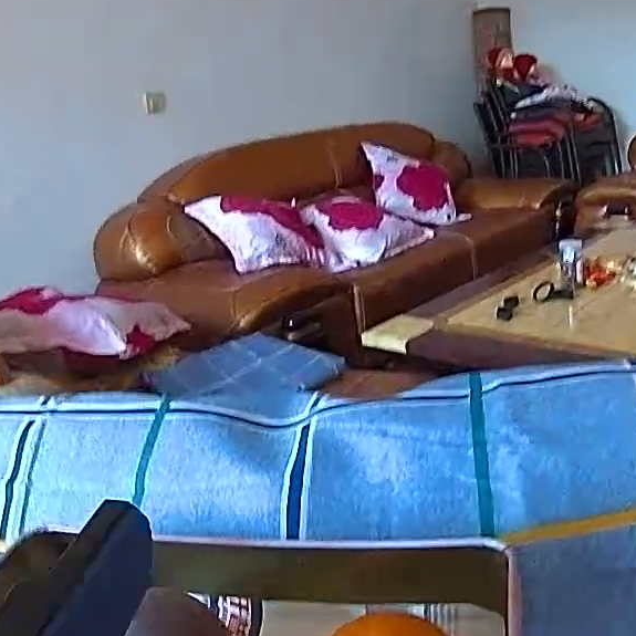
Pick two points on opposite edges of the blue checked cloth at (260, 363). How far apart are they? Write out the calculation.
Real size ≈ 41.8 cm
Edges: (154, 371), (341, 358)
Apparent size = √((341 − 154)² + (371 − 358)²) = 187 px
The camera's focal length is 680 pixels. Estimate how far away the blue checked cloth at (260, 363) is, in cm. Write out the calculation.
Depth = focal length × real size / apparent size = 680 × 41.8 / 187 = 152.0 cm
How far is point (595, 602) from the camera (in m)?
0.230
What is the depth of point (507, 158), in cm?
385.2
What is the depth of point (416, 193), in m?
3.032
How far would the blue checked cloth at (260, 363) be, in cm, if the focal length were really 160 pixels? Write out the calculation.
Depth = focal length × real size / apparent size = 160 × 41.8 / 187 = 35.8 cm
